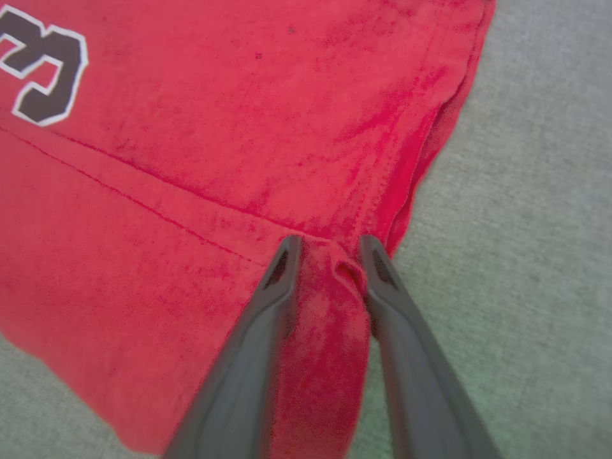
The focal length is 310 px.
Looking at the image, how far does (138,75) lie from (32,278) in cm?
8.9

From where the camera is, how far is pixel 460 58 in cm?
12.3

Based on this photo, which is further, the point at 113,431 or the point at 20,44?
the point at 20,44

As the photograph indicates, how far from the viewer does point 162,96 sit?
12.9 centimetres

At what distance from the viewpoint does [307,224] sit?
11.0cm

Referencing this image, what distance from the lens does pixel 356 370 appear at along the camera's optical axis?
98 millimetres

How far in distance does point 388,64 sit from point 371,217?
0.219ft

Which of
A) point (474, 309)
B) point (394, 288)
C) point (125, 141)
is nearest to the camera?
point (394, 288)

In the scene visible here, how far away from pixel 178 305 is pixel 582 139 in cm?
16.4

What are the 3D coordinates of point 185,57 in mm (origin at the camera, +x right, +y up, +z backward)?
(-51, 73, -133)

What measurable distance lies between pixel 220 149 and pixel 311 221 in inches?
1.80

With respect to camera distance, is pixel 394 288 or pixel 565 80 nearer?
pixel 394 288

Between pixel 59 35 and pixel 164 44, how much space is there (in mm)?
53

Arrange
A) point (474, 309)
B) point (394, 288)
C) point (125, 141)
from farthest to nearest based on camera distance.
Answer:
point (125, 141)
point (474, 309)
point (394, 288)

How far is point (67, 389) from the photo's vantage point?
110mm

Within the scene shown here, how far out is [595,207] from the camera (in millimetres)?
106

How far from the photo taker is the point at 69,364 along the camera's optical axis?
0.354 ft

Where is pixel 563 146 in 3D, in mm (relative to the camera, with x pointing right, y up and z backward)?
(100, 32, -113)

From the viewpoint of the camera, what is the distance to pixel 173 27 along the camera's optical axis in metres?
0.137

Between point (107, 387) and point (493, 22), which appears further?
point (493, 22)

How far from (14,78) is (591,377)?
256mm

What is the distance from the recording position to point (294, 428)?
98mm

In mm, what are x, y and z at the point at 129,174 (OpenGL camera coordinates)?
(-67, 21, -121)
